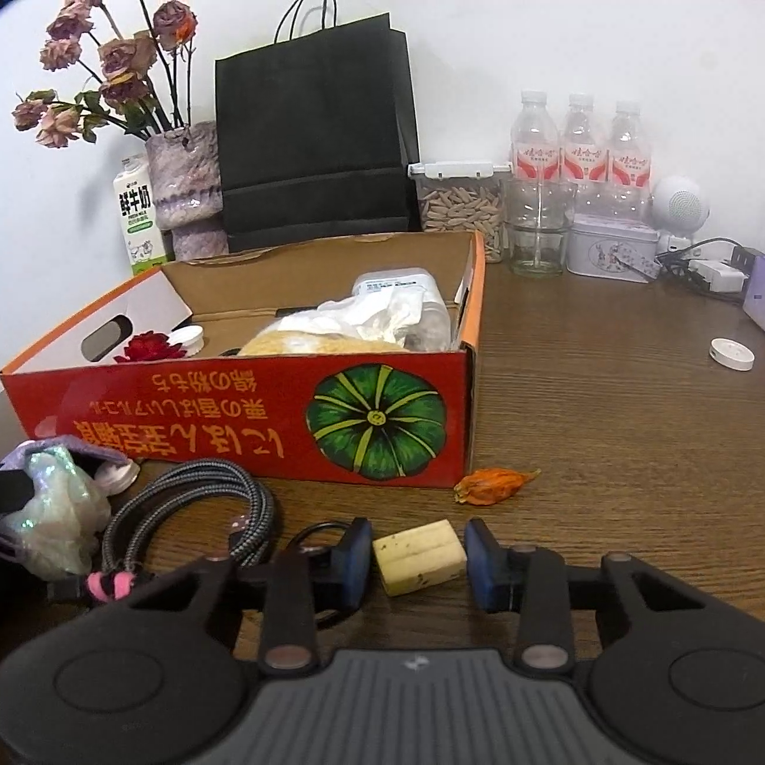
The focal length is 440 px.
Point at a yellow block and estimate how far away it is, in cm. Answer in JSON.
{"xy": [416, 559], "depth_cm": 15.0}
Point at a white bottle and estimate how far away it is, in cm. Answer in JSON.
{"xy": [534, 133], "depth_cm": 44.2}
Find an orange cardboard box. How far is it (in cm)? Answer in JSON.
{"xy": [351, 418], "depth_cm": 18.0}
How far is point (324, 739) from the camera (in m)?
0.040
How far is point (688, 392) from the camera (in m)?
0.254
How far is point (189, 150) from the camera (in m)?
0.449
